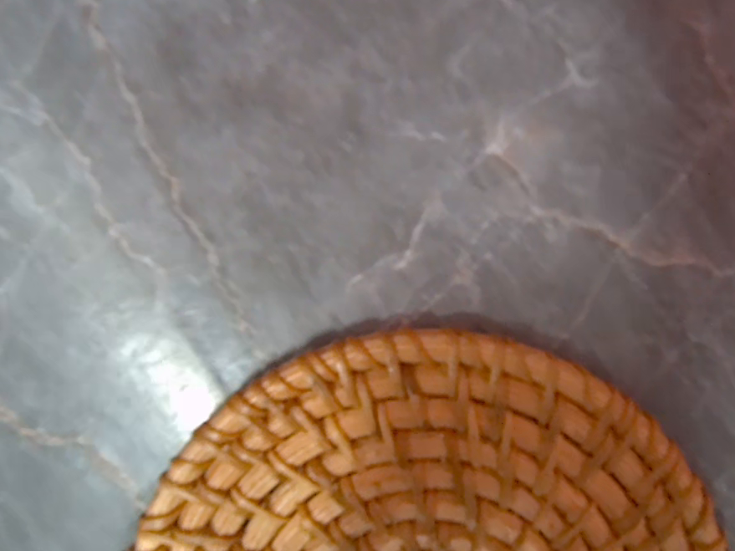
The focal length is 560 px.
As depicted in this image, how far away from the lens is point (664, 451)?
0.087 meters

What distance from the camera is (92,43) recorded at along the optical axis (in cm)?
9.3

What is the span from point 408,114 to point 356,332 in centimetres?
3.3

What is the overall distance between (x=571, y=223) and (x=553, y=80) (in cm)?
2.0

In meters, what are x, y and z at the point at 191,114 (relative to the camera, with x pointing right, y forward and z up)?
(-0.026, 0.093, 0.023)

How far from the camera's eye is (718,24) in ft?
0.268

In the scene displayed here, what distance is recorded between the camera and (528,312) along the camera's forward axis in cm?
9.0

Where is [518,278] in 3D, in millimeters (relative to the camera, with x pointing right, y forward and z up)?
(25, 90, -1)

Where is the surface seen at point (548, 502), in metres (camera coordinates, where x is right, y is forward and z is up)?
(0.030, 0.089, -0.035)

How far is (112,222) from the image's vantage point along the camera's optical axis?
0.096 metres

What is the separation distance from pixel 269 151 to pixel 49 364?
50mm

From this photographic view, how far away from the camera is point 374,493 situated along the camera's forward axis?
9.1 centimetres

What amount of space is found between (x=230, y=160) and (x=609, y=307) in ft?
0.211

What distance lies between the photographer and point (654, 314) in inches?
3.45

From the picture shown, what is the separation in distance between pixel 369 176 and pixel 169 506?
6.1 centimetres

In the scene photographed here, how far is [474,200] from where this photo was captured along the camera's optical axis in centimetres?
8.9

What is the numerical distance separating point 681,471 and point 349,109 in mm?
77

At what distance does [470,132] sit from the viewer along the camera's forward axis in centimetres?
8.8
